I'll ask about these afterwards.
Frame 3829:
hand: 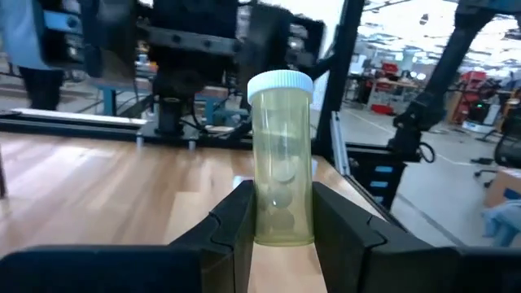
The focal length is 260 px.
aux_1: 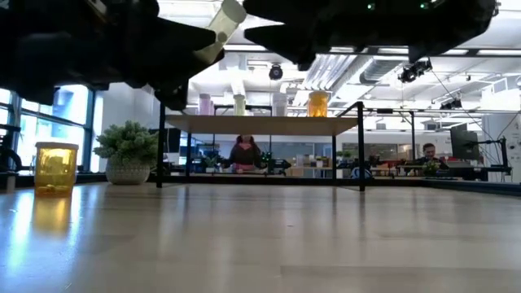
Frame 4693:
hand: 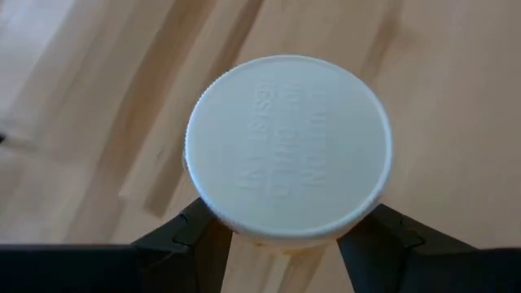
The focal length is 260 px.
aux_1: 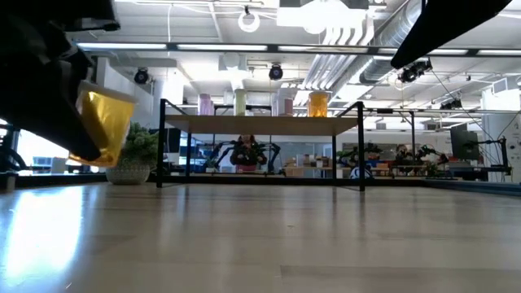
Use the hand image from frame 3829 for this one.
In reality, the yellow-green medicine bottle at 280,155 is 0.8 inches wide.
